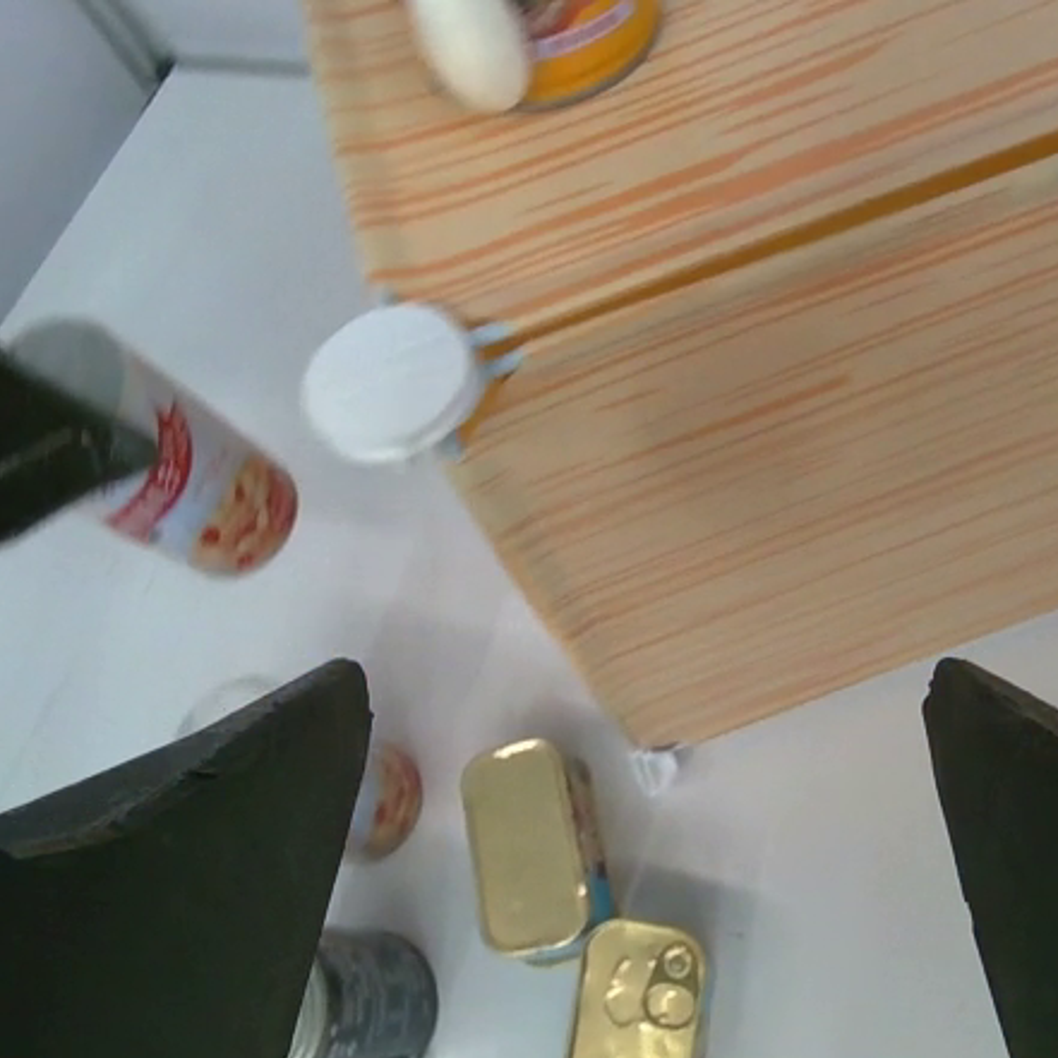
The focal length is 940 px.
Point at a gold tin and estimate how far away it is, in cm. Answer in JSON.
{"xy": [529, 797], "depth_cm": 43.3}
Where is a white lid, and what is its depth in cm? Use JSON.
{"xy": [394, 382], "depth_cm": 18.9}
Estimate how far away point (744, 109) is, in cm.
21.4
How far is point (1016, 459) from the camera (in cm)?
31.1
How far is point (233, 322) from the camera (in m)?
0.66
